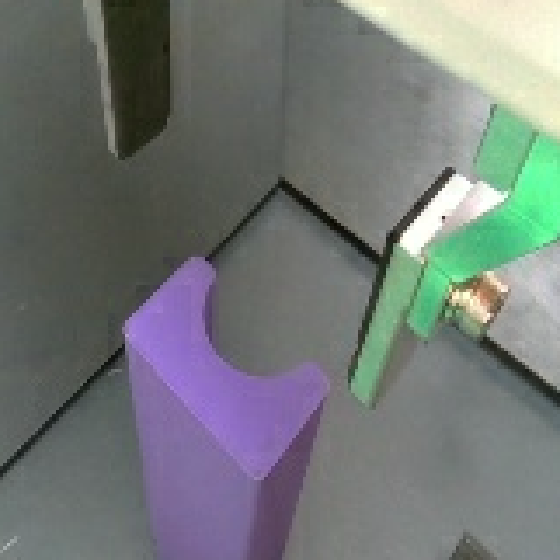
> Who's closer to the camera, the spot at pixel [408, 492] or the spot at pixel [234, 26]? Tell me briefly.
That's the spot at pixel [408, 492].
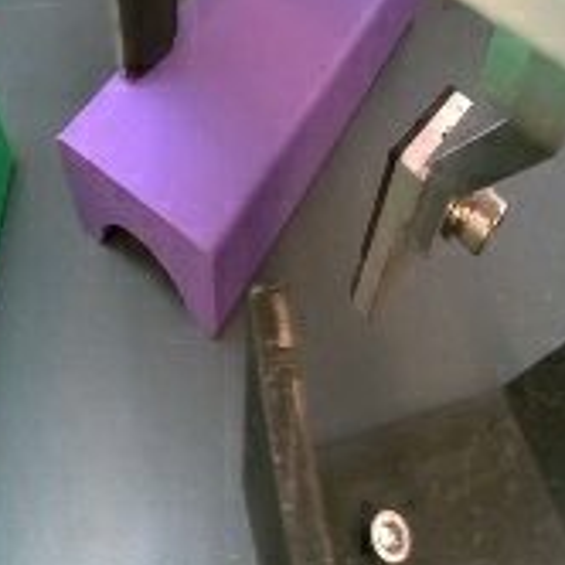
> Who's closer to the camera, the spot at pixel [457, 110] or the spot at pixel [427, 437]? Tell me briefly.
That's the spot at pixel [457, 110].
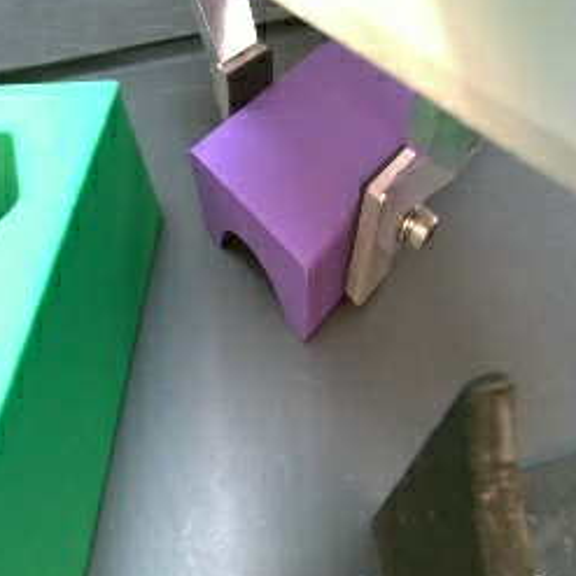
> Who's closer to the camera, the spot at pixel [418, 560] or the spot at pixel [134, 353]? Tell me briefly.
That's the spot at pixel [418, 560].
